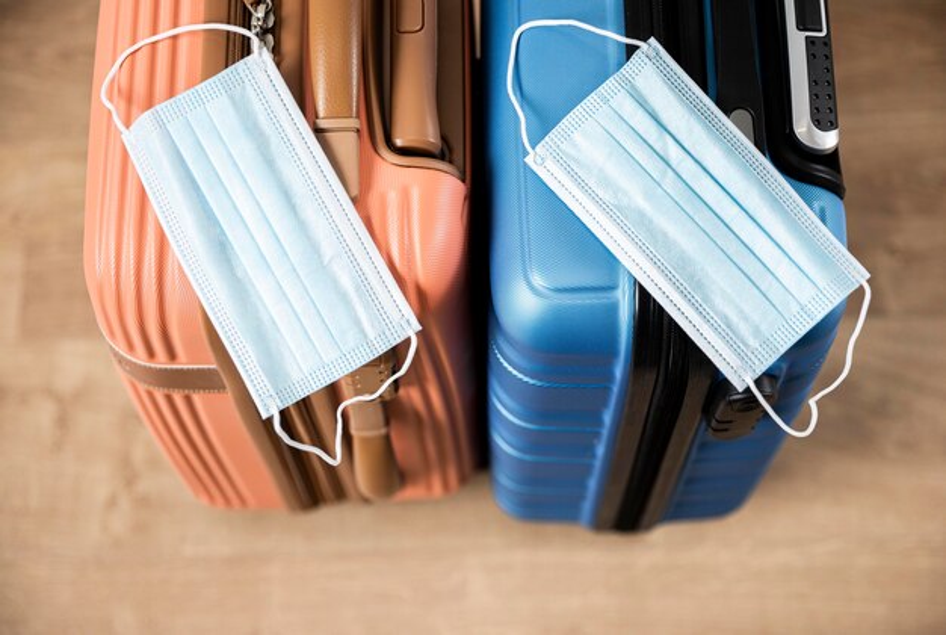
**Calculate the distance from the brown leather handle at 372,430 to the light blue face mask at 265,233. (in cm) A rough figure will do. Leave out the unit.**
15

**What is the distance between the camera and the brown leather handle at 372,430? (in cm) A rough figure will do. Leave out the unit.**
89

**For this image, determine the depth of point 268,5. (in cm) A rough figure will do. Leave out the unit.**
83

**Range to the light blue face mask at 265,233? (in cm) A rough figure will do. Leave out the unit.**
81

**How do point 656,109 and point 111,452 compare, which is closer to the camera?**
point 656,109

